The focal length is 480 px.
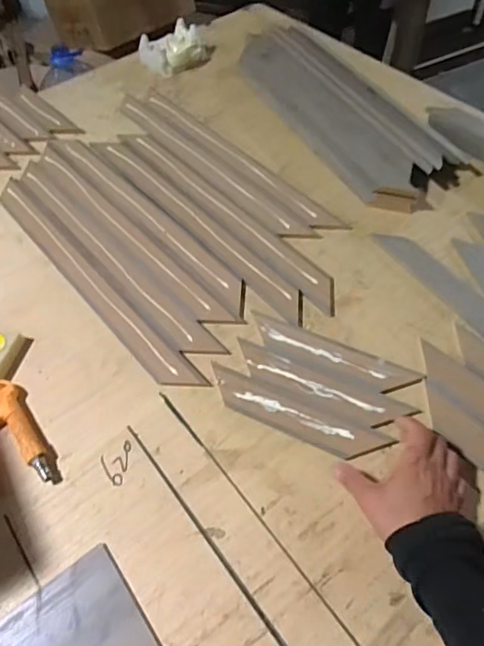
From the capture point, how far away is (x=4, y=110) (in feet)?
3.030

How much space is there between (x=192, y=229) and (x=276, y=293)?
0.172m

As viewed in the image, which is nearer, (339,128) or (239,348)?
(239,348)

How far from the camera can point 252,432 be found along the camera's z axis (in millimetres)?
536

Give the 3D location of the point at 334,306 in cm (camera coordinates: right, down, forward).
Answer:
(12.1, -2.2, 62.9)

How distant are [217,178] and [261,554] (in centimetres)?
55.3

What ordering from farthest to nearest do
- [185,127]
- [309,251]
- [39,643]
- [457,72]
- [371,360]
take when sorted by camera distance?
[457,72] > [185,127] > [309,251] > [371,360] > [39,643]

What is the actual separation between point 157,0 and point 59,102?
1144 millimetres

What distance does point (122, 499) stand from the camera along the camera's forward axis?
1.667 ft

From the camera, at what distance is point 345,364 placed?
22.56 inches

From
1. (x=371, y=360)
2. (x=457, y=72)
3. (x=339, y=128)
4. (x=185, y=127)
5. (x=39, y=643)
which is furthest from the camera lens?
(x=457, y=72)

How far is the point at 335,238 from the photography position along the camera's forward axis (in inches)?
27.31

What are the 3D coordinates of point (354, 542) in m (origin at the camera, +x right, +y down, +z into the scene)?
(0.111, 0.216, 0.473)

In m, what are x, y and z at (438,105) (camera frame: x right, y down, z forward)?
(0.328, -0.363, 0.801)

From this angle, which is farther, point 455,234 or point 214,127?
point 214,127

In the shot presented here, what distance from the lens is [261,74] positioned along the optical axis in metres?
0.905

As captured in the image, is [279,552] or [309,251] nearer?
[279,552]

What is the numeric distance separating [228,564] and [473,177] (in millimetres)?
652

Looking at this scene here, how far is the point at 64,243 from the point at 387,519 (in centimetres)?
56.1

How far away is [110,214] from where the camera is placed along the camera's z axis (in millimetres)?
732

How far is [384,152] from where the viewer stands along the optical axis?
72.4 centimetres

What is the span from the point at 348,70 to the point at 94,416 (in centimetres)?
75.2

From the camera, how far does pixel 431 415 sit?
1.757ft
